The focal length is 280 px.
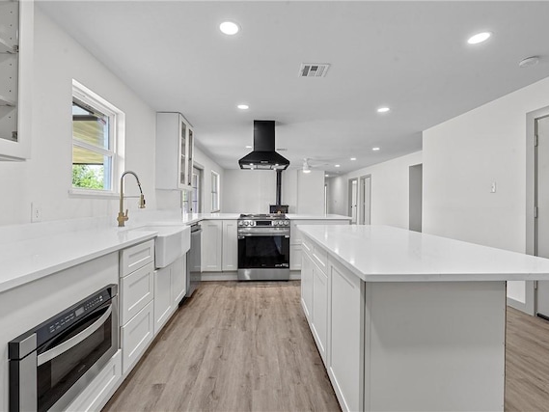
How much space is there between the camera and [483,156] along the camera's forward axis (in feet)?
11.2

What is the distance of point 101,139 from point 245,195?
696 centimetres

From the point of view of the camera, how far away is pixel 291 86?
9.36 ft

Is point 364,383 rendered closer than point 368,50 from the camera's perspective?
Yes

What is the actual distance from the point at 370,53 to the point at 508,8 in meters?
0.84

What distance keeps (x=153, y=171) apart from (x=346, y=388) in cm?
317

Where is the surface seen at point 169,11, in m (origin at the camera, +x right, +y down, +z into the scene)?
(-0.65, -1.21, 1.74)

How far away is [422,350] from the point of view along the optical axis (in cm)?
118

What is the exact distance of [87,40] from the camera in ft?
6.73

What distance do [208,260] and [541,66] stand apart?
13.9 ft

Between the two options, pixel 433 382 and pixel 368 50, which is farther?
pixel 368 50

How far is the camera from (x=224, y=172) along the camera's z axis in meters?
9.50

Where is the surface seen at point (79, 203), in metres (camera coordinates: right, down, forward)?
(-1.46, -0.02, 2.10)

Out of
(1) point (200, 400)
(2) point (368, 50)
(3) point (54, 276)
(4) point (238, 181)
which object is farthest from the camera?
(4) point (238, 181)

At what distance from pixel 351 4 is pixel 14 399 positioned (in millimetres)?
2356

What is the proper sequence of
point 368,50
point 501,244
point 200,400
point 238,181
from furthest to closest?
point 238,181, point 501,244, point 368,50, point 200,400

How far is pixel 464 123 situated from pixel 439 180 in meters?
0.89

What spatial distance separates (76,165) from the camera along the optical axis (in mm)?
2241

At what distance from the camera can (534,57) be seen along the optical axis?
2.29 m

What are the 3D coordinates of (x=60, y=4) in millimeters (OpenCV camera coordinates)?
(-1295, -1219, 1697)

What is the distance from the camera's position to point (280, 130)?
466cm

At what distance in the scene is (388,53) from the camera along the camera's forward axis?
222 cm

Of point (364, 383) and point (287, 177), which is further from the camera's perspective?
point (287, 177)
